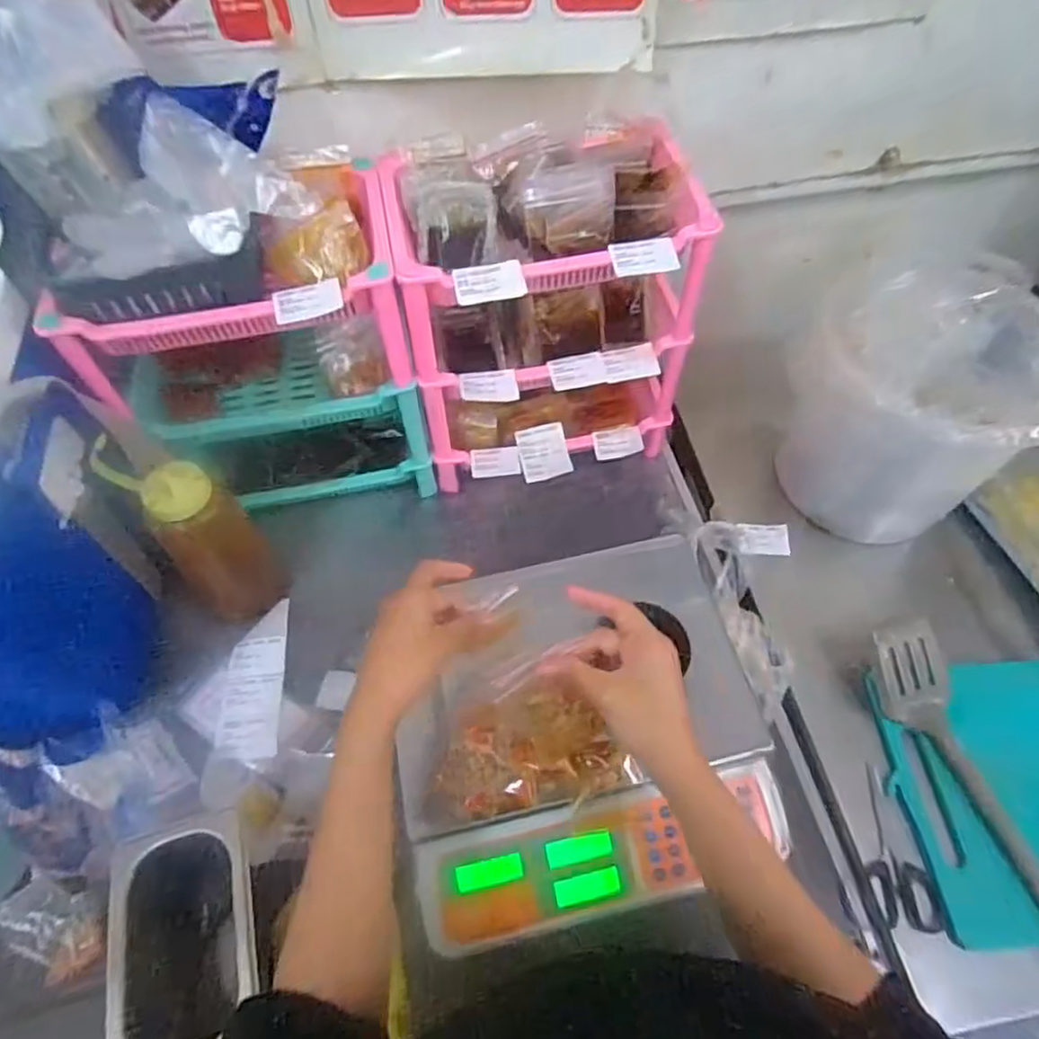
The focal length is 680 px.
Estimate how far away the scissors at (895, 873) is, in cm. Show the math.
Edges: (866, 765), (938, 935)
Actual size across the line of sight ~ 17.1 cm
Size in pixels = sqrt((938 - 866)**2 + (935 - 765)**2) = 185 px
Distance = focal length * actual size / size in pixels = 680 * 17.1 / 185 = 62.9 cm
